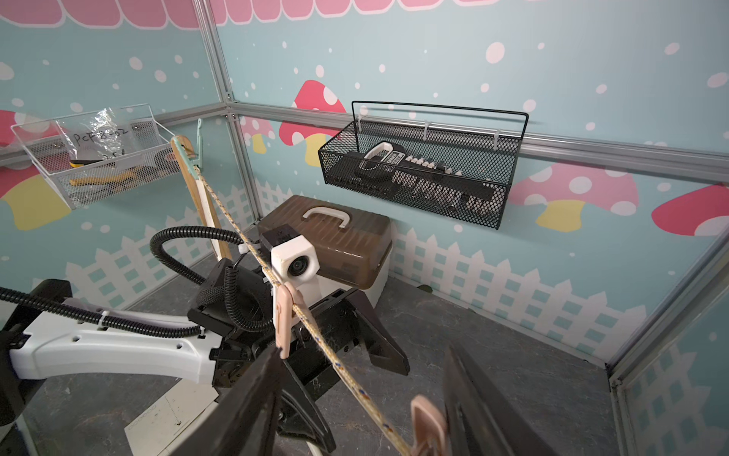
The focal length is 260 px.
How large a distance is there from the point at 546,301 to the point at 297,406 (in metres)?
0.654

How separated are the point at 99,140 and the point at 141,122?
10.1 centimetres

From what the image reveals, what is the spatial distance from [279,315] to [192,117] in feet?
2.697

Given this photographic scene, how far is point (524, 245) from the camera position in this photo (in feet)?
1.911

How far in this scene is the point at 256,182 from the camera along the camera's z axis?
1030 mm

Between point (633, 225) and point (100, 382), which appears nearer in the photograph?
point (633, 225)

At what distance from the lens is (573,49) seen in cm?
40.4

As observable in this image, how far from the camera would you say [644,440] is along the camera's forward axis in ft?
1.535

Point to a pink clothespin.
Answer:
(427, 424)

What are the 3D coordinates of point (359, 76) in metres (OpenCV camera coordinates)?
(0.003, -0.324, 0.616)

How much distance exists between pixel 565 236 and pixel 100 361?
76.5 cm

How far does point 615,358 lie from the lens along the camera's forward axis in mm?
579

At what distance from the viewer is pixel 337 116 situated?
0.663 metres

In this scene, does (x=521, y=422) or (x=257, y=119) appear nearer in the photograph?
(x=521, y=422)

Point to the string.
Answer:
(337,366)

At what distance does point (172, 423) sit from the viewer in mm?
496

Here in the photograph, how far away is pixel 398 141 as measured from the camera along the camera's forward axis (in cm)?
59.0

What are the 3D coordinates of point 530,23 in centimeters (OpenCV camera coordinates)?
(28.3, -30.3, 41.9)

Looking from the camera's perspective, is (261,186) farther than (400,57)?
Yes
